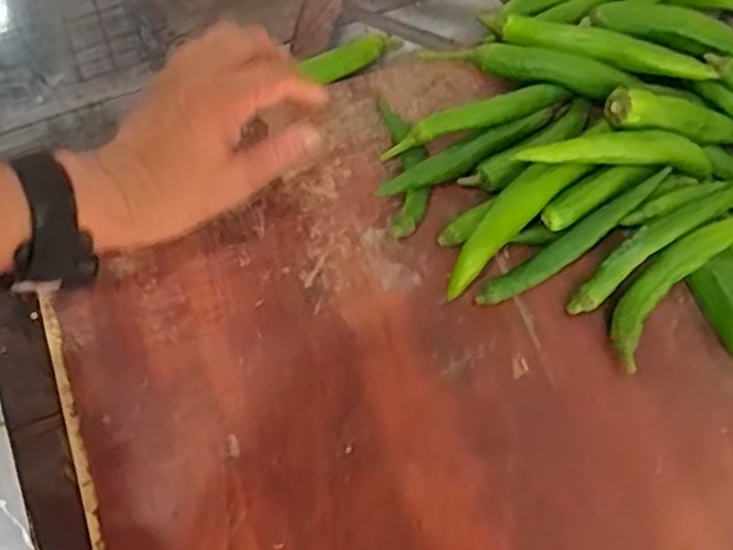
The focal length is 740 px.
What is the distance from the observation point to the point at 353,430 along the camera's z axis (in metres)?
0.43

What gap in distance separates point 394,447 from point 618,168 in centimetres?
21.6

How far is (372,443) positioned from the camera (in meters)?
0.43

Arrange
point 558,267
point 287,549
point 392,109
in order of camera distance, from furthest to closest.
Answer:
point 392,109 → point 558,267 → point 287,549

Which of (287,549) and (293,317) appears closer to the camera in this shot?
(287,549)

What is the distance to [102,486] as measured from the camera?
419 mm

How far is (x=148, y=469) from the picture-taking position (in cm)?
41.9

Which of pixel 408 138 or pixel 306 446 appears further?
pixel 408 138

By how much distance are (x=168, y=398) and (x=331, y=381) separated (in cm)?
9.5

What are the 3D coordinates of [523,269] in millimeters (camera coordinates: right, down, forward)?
(95, -3, 450)

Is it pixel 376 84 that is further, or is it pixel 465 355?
pixel 376 84

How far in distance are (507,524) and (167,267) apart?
0.25 meters

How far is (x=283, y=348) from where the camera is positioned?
445mm

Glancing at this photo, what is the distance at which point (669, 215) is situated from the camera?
1.444 ft

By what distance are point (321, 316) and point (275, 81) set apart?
14.2 centimetres

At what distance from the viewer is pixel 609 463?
1.409ft

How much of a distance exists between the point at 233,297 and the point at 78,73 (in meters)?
0.21

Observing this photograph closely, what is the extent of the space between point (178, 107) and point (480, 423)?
242 mm

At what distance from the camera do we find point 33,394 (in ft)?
1.44

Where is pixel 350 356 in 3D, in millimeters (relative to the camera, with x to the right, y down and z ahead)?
(-9, 49, 446)

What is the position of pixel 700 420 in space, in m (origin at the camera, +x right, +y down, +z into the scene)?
(0.196, 0.086, 0.437)

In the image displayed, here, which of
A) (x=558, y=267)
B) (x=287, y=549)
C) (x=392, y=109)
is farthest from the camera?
(x=392, y=109)

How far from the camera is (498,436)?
0.43 meters
